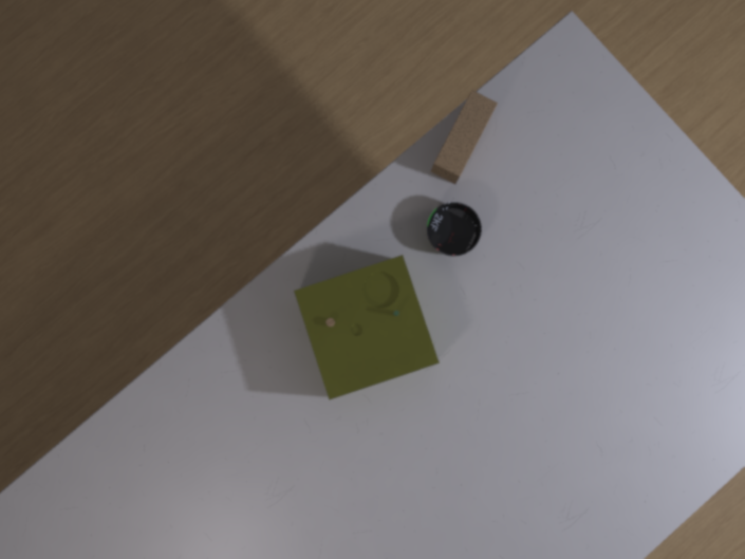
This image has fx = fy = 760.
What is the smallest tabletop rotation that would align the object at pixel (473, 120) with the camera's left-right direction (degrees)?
63

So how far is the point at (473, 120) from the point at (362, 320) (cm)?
33.9

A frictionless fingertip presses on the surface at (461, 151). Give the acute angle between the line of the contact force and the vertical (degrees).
0

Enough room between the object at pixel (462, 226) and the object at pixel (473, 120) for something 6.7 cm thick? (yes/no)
No.

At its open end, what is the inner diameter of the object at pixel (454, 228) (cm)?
7.9

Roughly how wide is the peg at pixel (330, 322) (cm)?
1.2

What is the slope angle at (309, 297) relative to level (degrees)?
0

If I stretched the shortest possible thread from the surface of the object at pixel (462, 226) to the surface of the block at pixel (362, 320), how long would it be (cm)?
4.9

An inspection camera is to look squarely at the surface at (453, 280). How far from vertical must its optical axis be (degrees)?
0

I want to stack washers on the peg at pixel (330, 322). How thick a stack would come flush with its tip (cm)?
1.0

